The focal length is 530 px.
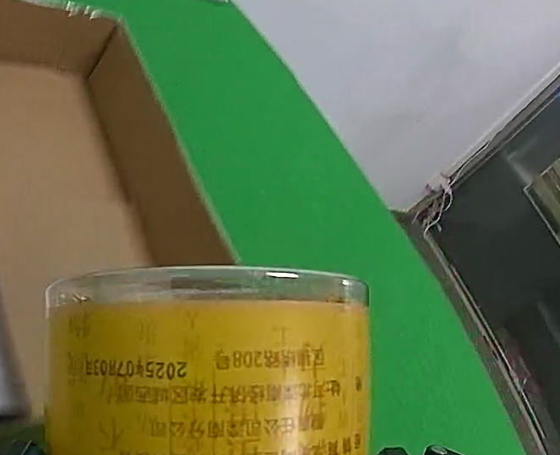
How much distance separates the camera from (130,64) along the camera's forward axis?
0.424m

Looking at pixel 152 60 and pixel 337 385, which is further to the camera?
pixel 152 60

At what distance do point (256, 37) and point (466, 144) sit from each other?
5.453 ft

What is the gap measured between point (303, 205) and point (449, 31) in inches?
50.22

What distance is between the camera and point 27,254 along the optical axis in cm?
31.3

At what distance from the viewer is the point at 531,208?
7.487 feet

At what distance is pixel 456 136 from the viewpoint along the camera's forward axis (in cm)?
220.5

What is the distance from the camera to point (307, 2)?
4.054 feet

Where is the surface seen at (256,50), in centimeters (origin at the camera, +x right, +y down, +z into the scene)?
(-3.3, -29.6, 84.5)

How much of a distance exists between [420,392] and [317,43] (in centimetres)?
109.5

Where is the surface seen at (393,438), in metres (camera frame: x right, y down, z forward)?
(0.106, 0.184, 0.437)

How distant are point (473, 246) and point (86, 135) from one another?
7.716ft

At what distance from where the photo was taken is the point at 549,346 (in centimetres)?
219.4

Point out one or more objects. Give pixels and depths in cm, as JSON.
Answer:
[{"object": "green table", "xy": [289, 126], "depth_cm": 71.8}, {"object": "open cardboard box", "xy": [118, 77], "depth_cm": 43.3}]

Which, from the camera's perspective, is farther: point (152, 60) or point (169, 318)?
point (152, 60)

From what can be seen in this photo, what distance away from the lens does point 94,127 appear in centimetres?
43.5

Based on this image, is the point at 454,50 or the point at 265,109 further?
the point at 454,50

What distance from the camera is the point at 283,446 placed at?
0.322 ft
